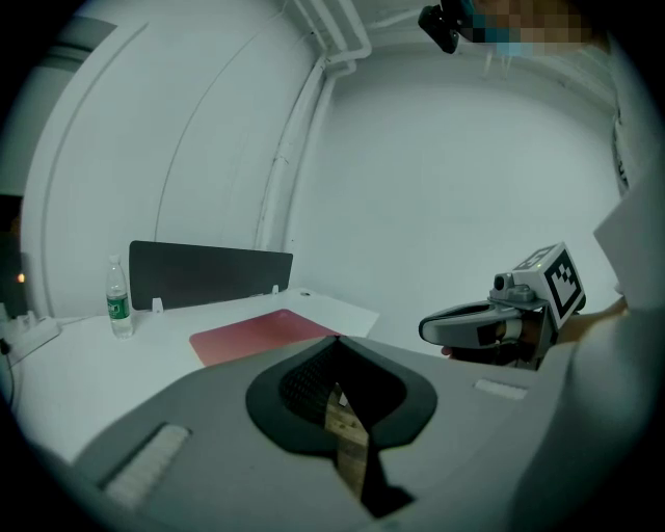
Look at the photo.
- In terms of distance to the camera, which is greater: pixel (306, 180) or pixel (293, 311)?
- pixel (306, 180)
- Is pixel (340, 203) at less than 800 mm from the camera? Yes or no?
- no
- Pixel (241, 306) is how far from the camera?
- 647 mm
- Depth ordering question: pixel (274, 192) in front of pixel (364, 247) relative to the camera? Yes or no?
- yes
